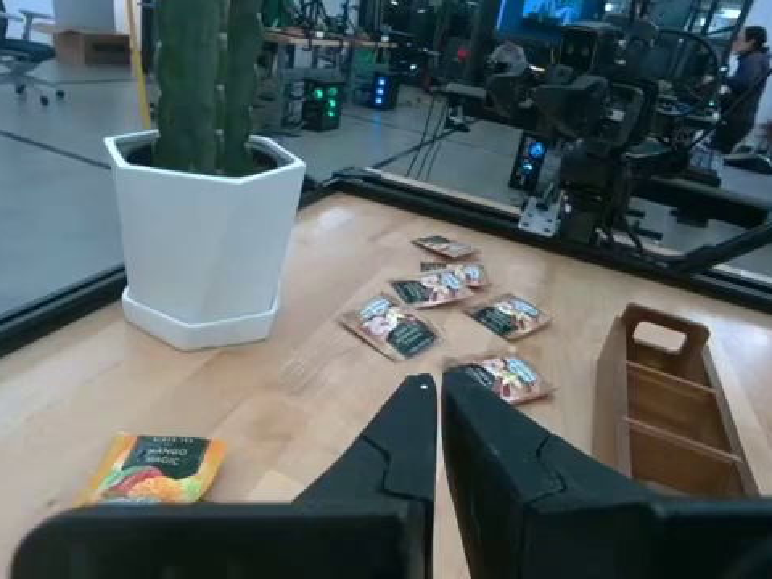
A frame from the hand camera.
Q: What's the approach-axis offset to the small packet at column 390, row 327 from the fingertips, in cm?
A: 34.0 centimeters
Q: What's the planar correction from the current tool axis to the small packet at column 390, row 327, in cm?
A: left: 0.8 centimeters, down: 13.4 centimeters
